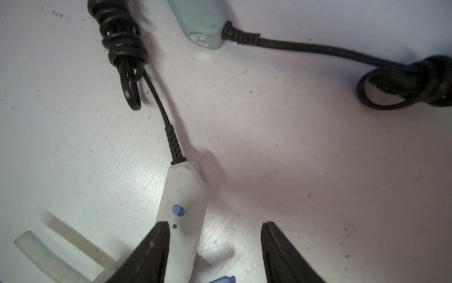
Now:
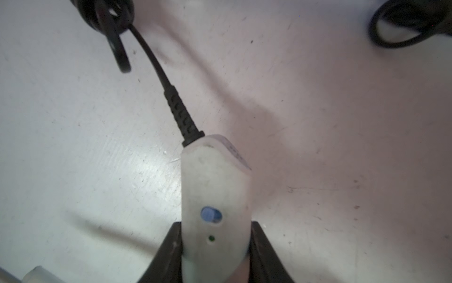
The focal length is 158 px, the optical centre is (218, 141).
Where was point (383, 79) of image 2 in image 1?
[371, 134]
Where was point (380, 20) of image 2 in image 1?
[367, 85]
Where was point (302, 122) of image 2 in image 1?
[295, 167]
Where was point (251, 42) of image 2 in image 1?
[250, 92]
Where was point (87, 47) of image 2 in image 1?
[107, 85]
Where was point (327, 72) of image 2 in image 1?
[319, 123]
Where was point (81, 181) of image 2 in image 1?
[86, 202]
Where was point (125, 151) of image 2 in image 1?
[129, 178]
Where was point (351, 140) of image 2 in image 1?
[341, 188]
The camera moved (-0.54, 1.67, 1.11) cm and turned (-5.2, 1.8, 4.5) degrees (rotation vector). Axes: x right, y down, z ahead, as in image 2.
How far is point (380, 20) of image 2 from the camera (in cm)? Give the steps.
Same point in image 1: (367, 85)
Lens distortion: small, but non-square pixels can throw off triangulation
Estimated depth: about 11.5 cm
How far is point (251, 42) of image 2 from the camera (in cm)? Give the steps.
Same point in image 1: (250, 92)
Lens distortion: small, but non-square pixels can throw off triangulation
Estimated depth: about 11.8 cm
